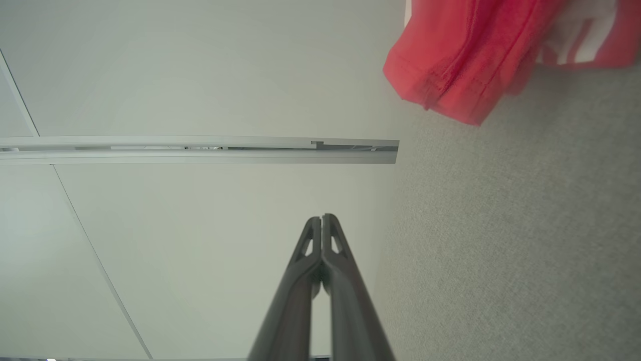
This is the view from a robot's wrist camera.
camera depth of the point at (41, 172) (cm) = 70
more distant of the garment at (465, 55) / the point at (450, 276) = point at (450, 276)
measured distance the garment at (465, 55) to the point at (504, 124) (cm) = 7
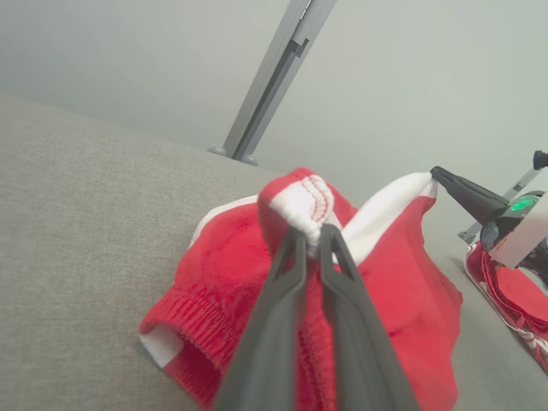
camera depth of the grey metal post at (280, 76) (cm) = 60
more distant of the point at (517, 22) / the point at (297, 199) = point at (517, 22)
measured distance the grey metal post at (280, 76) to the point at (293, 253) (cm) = 57
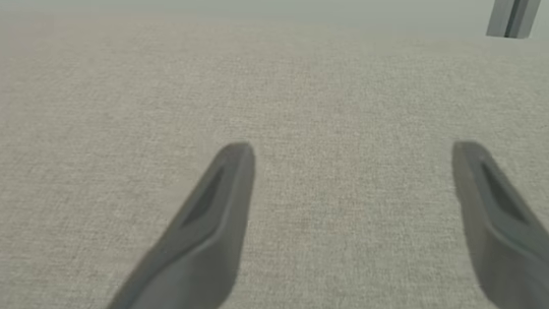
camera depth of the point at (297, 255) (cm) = 21
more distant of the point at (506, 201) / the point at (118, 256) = point at (118, 256)
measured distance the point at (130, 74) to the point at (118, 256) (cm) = 16
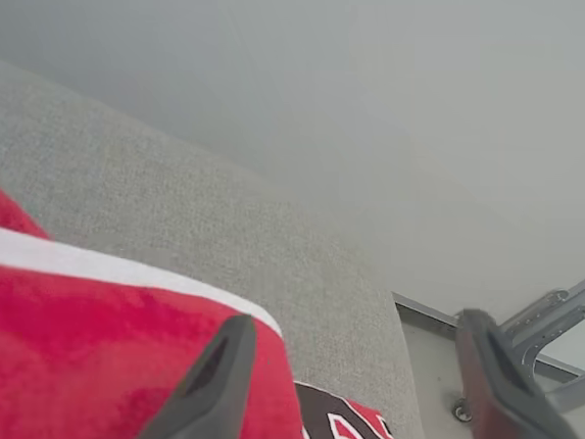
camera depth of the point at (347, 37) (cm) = 52
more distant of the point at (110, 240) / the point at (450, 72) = point at (450, 72)
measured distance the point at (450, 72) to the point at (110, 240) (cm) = 43
